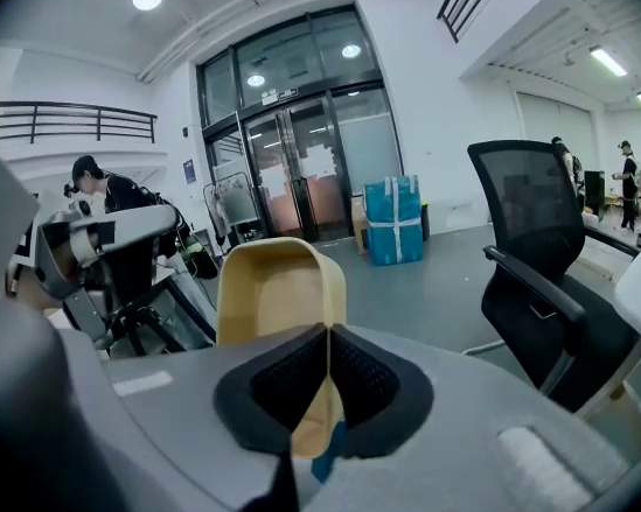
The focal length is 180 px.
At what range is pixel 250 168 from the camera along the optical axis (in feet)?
9.10

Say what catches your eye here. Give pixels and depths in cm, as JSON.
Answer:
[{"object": "container", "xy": [278, 289], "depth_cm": 15.3}]

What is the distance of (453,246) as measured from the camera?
1.73 m

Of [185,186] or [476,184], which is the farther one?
[185,186]

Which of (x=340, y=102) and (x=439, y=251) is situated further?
(x=340, y=102)

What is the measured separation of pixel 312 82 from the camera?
2003 mm

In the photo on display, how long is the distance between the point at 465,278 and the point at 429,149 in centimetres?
180.3

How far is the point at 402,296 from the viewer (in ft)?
4.14

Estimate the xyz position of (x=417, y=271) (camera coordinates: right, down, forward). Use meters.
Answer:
(0.889, 0.150, 1.512)

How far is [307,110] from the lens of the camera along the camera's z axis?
2.24 meters

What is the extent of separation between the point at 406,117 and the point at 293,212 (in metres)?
2.27

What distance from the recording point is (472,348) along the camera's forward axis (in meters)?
0.70

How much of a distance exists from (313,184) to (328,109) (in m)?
1.21

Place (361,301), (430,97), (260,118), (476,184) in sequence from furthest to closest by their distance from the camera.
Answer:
(260,118)
(476,184)
(430,97)
(361,301)

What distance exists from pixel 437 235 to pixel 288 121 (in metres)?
2.82

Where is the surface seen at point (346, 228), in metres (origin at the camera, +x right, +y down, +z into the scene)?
(0.421, -0.460, 2.872)

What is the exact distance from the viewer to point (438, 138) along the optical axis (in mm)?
1827

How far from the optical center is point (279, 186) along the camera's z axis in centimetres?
283.0
